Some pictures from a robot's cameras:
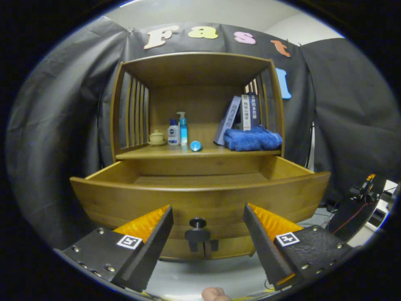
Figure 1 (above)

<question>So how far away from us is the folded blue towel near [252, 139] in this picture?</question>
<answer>That's 37.5 cm.</answer>
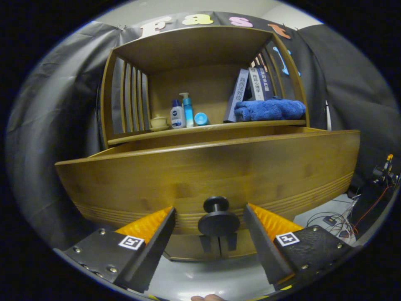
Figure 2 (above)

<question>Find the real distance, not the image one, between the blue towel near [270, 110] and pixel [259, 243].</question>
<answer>Just about 29.5 cm.</answer>
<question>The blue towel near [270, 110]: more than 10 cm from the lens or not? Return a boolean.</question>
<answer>True</answer>
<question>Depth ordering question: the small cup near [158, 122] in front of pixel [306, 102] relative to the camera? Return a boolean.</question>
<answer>False</answer>
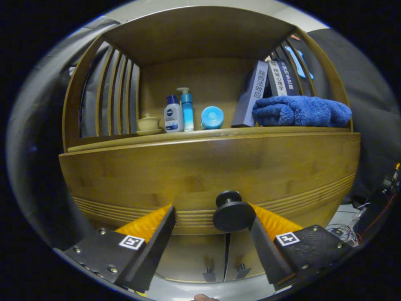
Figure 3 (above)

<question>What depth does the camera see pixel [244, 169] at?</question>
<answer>It's 13.5 cm away.</answer>
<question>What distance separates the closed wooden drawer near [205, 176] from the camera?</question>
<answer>Somewhere near 13.7 cm.</answer>
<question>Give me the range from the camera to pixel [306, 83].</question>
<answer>23.9 cm, roughly.</answer>
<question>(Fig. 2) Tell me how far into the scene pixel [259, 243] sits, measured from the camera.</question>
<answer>Estimated at 7.6 cm.</answer>
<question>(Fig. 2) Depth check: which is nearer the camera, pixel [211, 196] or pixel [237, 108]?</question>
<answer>Looks like pixel [211, 196].</answer>
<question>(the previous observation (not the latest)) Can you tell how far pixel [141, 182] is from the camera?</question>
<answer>Pixel [141, 182] sits about 13.6 cm away.</answer>
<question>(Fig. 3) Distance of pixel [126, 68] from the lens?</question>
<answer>Its depth is about 32.7 cm.</answer>
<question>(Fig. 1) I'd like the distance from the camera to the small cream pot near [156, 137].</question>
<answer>It's roughly 61.8 cm from the lens.</answer>
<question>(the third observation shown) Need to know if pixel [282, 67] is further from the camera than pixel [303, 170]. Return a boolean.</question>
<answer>True</answer>
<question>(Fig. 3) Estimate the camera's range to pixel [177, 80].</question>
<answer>47.1 cm or so.</answer>
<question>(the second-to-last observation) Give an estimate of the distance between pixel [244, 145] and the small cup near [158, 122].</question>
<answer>That's roughly 48.8 cm.</answer>
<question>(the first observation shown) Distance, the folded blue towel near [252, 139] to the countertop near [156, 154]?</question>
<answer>Close to 29.0 cm.</answer>
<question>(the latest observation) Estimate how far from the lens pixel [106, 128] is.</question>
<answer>Pixel [106, 128] sits about 28.8 cm away.</answer>
